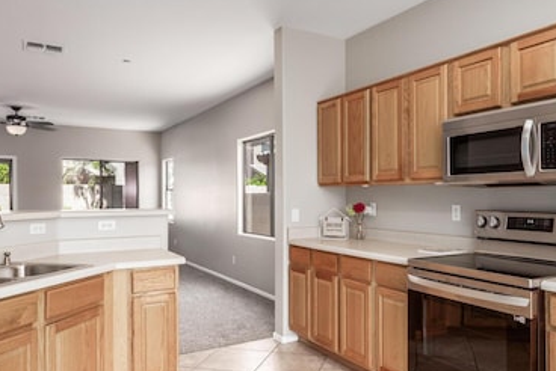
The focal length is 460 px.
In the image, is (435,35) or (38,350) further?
(435,35)

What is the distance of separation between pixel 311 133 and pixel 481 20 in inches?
64.3

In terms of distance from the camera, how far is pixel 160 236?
11.5 feet

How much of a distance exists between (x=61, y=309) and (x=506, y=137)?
2453 mm

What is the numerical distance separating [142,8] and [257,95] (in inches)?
95.0

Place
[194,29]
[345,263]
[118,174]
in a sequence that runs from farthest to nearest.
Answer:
[118,174]
[194,29]
[345,263]

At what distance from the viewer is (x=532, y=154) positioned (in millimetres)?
2205

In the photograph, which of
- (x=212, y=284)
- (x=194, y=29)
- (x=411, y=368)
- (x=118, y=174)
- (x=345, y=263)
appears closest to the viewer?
(x=411, y=368)

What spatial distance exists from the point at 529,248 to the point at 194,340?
9.37ft

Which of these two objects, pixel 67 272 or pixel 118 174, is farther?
pixel 118 174

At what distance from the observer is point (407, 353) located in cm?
267

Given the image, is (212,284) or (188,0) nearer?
(188,0)

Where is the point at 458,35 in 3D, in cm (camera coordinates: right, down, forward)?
(126, -104, 313)

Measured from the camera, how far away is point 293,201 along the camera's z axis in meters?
3.95

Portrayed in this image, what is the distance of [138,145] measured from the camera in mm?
9807

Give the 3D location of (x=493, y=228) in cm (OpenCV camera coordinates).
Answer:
(133, 27, 275)

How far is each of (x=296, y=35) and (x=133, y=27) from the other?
140 centimetres

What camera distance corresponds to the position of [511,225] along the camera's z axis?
2.63 meters

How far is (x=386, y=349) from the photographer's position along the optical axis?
9.36 feet

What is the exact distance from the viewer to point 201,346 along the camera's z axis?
391cm

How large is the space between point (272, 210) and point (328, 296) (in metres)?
2.39

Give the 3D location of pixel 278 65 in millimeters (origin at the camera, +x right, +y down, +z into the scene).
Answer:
(15, -1042, 4009)

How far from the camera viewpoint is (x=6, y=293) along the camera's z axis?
6.55ft
